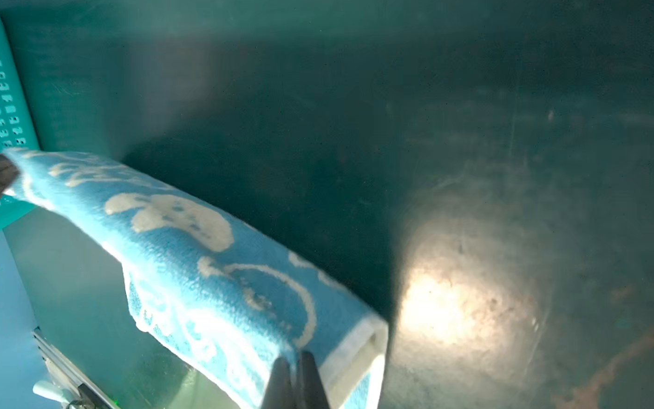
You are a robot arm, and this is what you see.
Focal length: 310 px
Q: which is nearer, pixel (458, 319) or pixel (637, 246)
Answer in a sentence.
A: It looks like pixel (637, 246) is nearer.
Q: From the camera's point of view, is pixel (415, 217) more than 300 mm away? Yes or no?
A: No
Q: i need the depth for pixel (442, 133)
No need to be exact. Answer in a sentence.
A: That's 134 mm.
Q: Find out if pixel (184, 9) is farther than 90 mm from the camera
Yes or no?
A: Yes
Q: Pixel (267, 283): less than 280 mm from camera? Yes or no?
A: Yes
